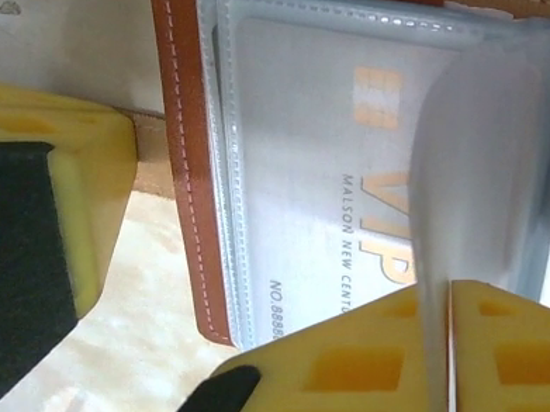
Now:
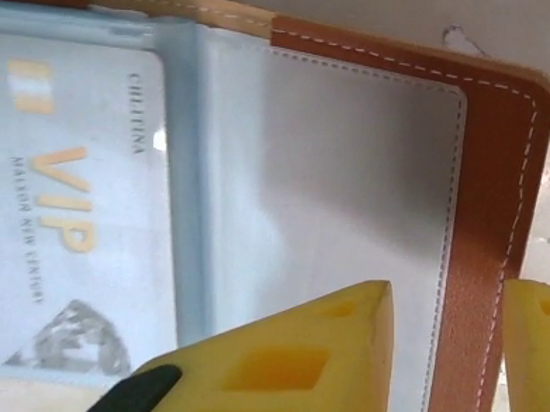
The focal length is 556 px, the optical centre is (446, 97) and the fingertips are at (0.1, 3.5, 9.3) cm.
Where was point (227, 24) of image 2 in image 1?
out of view
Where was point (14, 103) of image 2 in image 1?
[355, 115]
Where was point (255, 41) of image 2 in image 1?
out of view
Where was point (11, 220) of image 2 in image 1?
[332, 239]
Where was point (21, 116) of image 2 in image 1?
[361, 130]
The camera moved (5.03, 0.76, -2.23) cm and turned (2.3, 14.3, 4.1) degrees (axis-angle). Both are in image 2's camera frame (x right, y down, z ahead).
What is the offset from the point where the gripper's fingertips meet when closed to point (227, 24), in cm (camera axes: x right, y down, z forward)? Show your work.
In image 1: out of view, so can't triangulate
Estimated depth ≈ 11.5 cm
Right of the camera = (x - centre x) × depth / focal length = (227 - 446) × 11.5 / 556 = -4.5 cm
Down from the camera = (y - centre y) × depth / focal length = (24 - 97) × 11.5 / 556 = -1.5 cm
Offset = (right, down, depth) - fingertips = (-4.5, -1.5, 11.5) - (0.1, 3.5, 9.3) = (-4.6, -5.0, 2.2) cm
Between the fingers? no
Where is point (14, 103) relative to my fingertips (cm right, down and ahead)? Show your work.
In image 1: (355, 115)
Lens distortion: small
With the camera's turn undone = (355, 115) rotated by (-2.3, -14.3, -4.1) degrees = (205, 152)
Parallax in x = 205 - 14 = 191 px
Pixels from centre = 205 - 446 = -241 px
Depth = (focal length × move right - pixels from centre × move ahead) / parallax = (556 × 5.03 - (-241) × (-2.23)) / 191 = (2796.68 - 537.43) / 191 = 2259.25 / 191 = 11.8 cm
Right of the camera = (x - centre x) × depth / focal length = (14 - 446) × 11.8 / 556 = -9.2 cm
Down from the camera = (y - centre y) × depth / focal length = (103 - 97) × 11.8 / 556 = 0.1 cm
Offset = (right, down, depth) - fingertips = (-9.2, 0.1, 11.8) - (0.1, 3.5, 9.3) = (-9.3, -3.4, 2.5) cm
Between the fingers? no
